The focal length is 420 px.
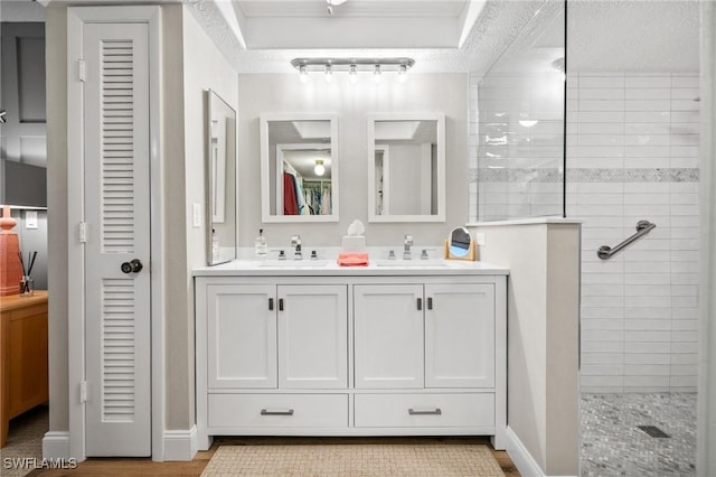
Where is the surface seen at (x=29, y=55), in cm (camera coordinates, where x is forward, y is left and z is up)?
(263, 206, 115)

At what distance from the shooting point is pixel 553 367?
1757 millimetres

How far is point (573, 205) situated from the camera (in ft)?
9.37

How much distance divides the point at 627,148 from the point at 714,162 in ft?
6.39

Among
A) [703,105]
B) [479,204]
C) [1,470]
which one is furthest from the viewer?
[479,204]

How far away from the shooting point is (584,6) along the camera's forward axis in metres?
2.24

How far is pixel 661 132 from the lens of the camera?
2.83 meters

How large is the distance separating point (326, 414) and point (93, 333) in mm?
1219

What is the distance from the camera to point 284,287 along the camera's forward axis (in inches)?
85.6

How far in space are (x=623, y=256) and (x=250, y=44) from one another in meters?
2.81

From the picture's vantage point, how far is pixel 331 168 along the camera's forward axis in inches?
113

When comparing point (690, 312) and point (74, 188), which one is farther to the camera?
point (690, 312)

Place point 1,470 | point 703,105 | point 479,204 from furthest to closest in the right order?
point 479,204, point 1,470, point 703,105

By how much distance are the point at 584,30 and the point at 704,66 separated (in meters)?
1.54

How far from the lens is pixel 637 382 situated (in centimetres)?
285

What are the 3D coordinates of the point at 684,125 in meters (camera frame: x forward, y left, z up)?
(2.82, -2.20, 0.76)

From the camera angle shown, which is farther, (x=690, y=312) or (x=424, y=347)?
(x=690, y=312)

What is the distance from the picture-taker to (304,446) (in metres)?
2.20

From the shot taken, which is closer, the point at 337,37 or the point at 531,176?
the point at 531,176

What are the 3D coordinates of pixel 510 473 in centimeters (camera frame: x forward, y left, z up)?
(196, -72, -110)

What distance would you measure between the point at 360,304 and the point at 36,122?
7.67 ft

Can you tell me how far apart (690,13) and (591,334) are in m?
1.99

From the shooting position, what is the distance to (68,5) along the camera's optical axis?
2.03m
